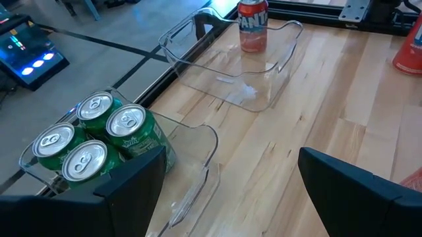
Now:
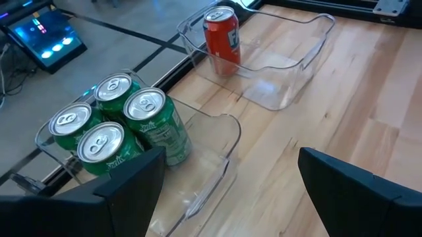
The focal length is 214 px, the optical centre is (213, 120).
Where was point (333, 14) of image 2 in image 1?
[303, 21]
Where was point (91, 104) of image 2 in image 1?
[74, 123]
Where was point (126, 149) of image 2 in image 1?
[110, 165]
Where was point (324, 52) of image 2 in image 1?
[297, 58]
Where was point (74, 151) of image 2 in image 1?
[59, 170]
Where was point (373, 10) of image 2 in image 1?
[339, 17]
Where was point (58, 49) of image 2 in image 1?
[39, 65]
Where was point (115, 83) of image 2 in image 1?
[97, 101]
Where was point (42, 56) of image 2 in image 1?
[22, 73]
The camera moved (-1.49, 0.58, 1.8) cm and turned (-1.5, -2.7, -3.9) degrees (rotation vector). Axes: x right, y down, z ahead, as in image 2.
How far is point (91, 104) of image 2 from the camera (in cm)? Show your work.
Same point in image 1: (74, 123)
Lens distortion: small
Corrected for the turn = (74, 123) rotated by (1.5, 2.7, 3.9) degrees = (88, 109)
Disparity in y = 109 − 104 = 5 px, too small to triangulate
Depth by eye ≈ 32.4 cm
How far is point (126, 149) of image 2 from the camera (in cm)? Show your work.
Same point in image 1: (110, 165)
Lens distortion: small
Corrected for the turn = (110, 165) rotated by (1.5, 2.7, 3.9) degrees = (120, 152)
Disparity in x = 120 − 126 = -6 px, too small to triangulate
Depth by eye ≈ 24.0 cm
